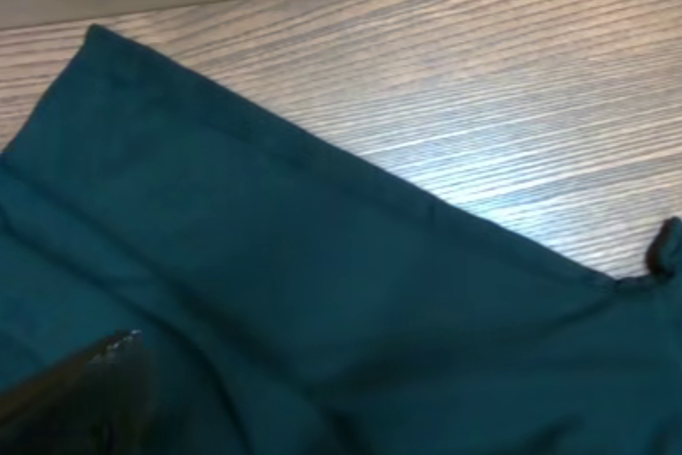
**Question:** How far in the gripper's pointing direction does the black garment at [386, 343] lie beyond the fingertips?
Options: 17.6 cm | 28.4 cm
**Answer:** 17.6 cm

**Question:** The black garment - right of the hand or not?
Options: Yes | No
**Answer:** No

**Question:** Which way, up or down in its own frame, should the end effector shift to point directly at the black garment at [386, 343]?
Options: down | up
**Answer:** down

